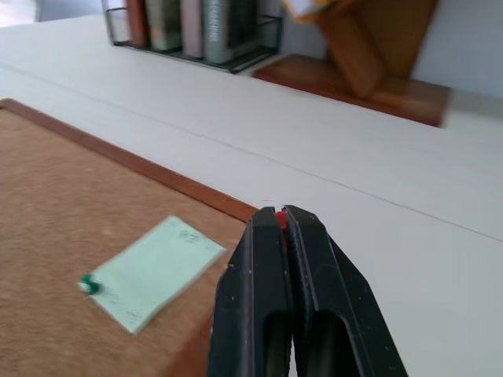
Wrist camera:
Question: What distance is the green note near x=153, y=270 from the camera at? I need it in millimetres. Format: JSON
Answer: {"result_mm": 190}

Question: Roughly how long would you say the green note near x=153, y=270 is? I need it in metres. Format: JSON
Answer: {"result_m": 0.075}

